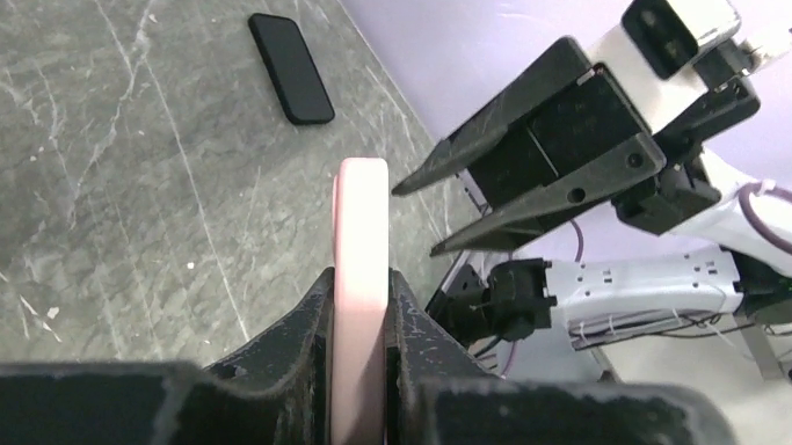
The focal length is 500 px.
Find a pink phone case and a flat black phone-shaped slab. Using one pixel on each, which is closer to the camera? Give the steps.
Pink phone case: pixel (360, 285), depth ≈ 10.6 cm
Flat black phone-shaped slab: pixel (292, 67), depth ≈ 62.8 cm
Compare the depths: 10.6 < 62.8
Closer to the camera: pink phone case
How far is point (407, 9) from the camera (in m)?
0.800
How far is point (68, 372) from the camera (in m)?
0.035
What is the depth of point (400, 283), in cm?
12.7
